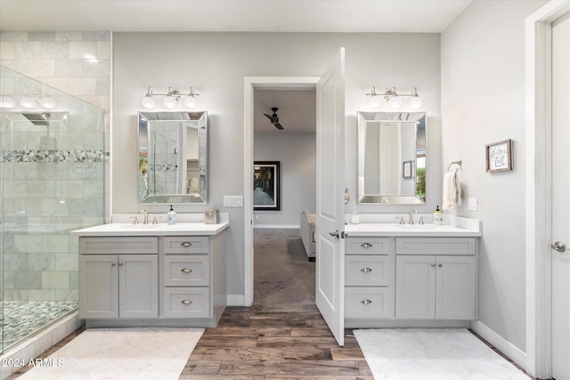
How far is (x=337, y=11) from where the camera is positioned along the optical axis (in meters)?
2.69

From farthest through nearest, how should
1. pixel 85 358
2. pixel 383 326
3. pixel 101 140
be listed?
pixel 101 140, pixel 383 326, pixel 85 358

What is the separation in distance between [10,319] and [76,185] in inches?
48.5

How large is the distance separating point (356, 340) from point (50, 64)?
399 cm

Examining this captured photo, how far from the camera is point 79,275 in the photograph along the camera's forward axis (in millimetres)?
2533

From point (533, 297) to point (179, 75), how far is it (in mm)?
3537

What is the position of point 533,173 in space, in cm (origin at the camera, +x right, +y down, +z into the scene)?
(163, -11, 192)

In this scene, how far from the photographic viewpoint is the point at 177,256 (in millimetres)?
2541

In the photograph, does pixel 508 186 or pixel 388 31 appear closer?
pixel 508 186

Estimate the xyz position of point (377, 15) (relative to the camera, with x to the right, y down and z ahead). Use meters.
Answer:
(0.87, -1.64, 2.75)

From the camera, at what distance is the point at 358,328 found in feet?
8.41

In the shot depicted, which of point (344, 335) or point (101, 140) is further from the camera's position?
point (101, 140)

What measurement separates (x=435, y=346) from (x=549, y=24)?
2.39 m

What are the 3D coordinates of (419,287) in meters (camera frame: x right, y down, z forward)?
(1.15, 0.83, 2.51)

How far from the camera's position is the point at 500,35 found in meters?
2.23

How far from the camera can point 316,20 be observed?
2.85 m

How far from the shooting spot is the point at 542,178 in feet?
6.25

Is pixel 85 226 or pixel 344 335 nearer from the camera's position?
pixel 344 335

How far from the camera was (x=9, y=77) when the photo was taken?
225cm

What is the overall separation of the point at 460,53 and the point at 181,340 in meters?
3.53

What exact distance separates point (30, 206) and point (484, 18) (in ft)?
13.6

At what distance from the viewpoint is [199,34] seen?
3.06 meters

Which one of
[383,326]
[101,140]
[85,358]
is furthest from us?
[101,140]
